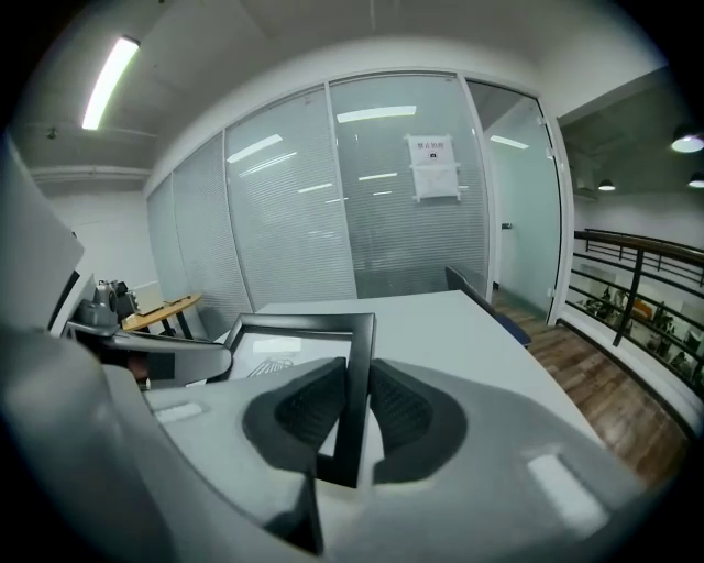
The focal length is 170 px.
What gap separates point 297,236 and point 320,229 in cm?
21.1

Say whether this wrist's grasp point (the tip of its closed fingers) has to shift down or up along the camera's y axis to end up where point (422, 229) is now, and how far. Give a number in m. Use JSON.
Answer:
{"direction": "up", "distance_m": 0.409}

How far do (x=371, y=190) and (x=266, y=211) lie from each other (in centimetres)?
89.0

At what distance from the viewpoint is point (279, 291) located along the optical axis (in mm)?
1468

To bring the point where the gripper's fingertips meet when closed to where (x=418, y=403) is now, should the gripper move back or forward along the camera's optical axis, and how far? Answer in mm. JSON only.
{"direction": "back", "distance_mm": 40}

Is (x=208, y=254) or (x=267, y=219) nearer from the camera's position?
(x=267, y=219)

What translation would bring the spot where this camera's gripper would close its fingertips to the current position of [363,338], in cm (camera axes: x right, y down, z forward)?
(1.3, -0.9, 1.0)

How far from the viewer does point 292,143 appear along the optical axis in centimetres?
109.4

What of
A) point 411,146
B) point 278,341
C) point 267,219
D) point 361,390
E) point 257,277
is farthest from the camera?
point 257,277

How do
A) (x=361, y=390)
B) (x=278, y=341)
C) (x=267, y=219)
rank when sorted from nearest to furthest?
(x=361, y=390) < (x=278, y=341) < (x=267, y=219)

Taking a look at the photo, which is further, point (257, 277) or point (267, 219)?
point (257, 277)

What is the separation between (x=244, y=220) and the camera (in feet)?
4.359

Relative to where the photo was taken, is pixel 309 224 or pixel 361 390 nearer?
pixel 361 390

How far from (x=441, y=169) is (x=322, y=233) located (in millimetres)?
1021

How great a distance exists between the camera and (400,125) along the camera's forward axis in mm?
961

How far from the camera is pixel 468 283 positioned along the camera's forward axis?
679mm

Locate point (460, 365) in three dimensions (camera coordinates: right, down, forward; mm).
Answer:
(237, 201, 316)

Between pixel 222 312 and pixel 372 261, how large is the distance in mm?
1881

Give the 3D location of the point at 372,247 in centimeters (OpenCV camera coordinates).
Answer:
(12.8, -22.2, 125.1)

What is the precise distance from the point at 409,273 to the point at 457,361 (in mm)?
978

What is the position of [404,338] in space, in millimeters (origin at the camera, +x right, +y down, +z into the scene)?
(141, 177, 456)

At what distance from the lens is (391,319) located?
570 millimetres

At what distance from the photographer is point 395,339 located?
0.459m

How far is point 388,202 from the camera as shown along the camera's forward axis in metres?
1.143

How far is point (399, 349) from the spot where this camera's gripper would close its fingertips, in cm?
36.1

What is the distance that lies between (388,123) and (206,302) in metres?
2.725

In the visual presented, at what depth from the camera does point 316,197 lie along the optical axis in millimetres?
1197
